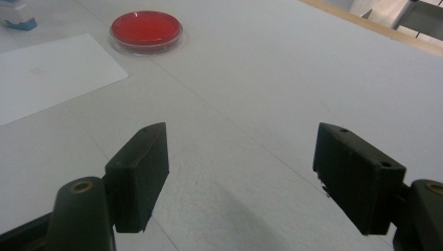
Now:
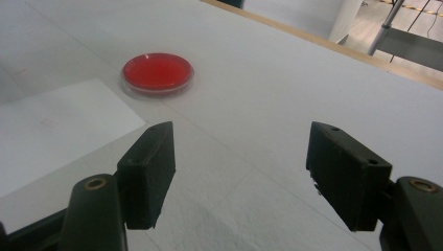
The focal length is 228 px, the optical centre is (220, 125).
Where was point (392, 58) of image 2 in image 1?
[417, 34]
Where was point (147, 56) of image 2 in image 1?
[136, 14]
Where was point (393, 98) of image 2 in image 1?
[389, 65]
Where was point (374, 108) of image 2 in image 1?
[366, 73]
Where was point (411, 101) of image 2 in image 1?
[408, 69]
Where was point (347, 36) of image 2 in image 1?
[371, 10]
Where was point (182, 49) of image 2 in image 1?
[176, 10]
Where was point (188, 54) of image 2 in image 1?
[182, 15]
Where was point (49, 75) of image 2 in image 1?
[43, 29]
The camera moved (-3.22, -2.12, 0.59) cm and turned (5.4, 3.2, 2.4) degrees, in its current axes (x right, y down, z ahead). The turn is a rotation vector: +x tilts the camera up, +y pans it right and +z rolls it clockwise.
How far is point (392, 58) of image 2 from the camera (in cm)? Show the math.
In image 1: (417, 34)
Lens distortion: small
Corrected for the turn = (417, 34) rotated by (-5.4, -3.2, -2.4) degrees = (387, 54)
Parallax in x = 387 − 392 = -5 px, too small to triangulate
Depth ≈ 150.5 cm
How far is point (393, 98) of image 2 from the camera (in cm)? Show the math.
In image 1: (389, 65)
Lens distortion: small
Corrected for the turn = (389, 65) rotated by (-5.4, -3.2, -2.4) degrees = (365, 83)
Parallax in x = 365 − 393 = -28 px
Pixels from centre = 365 − 220 = 145 px
Depth = (focal length × move right − pixels from centre × move ahead) / parallax = (228 × (-3.22) − 145 × 0.59) / (-28) = (-734.16 − 85.55) / (-28) = -819.71 / (-28) = 29.3 cm
